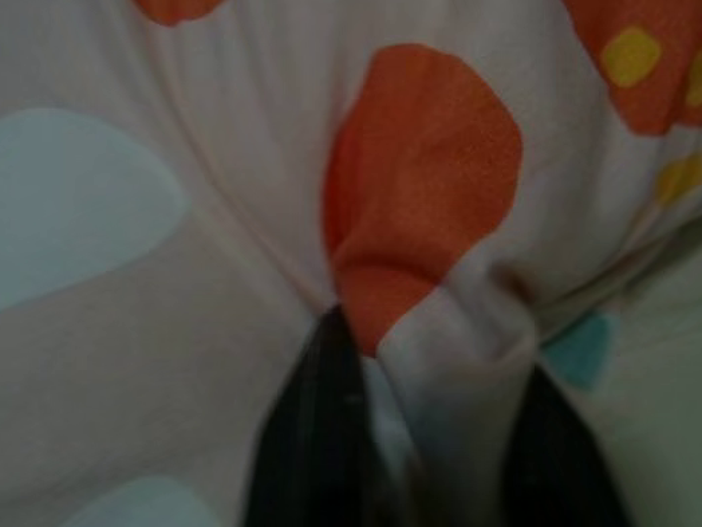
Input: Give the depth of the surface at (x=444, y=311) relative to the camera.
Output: approx. 75 millimetres
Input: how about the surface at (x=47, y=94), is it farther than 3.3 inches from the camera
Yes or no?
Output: yes
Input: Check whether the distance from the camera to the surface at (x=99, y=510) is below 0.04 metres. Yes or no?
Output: no
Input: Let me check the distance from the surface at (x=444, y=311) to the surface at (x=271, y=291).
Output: approx. 39 millimetres
